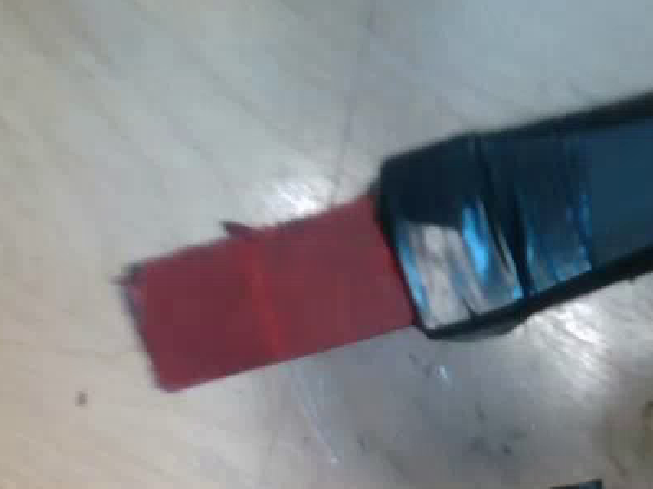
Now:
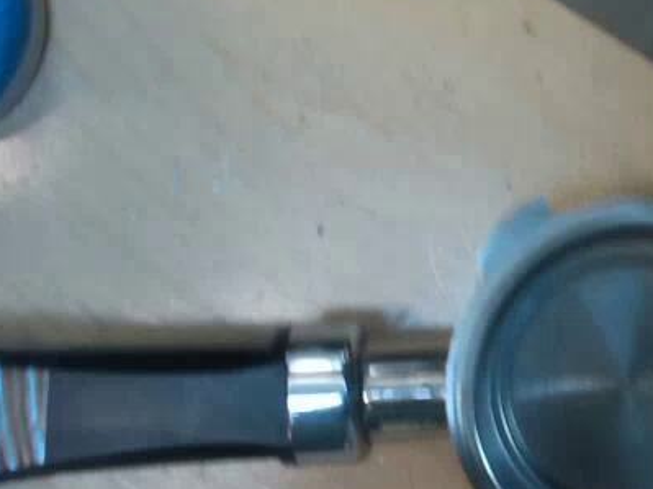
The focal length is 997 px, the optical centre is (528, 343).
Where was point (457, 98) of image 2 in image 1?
out of view
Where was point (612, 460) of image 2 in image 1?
out of view
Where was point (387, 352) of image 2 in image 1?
out of view
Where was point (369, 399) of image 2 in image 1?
out of view
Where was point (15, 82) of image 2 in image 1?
out of view
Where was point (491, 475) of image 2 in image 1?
out of view
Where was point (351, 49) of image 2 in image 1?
out of view
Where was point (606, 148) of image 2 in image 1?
out of view
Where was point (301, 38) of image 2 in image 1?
out of view
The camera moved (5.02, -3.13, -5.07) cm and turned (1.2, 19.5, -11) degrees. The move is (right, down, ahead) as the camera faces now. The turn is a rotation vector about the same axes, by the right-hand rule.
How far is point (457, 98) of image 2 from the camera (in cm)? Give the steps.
Same point in image 1: out of view, so can't triangulate
Depth by eye ≈ 19.0 cm
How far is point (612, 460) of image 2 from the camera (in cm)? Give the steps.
Same point in image 1: out of view, so can't triangulate
Depth by eye ≈ 17.2 cm
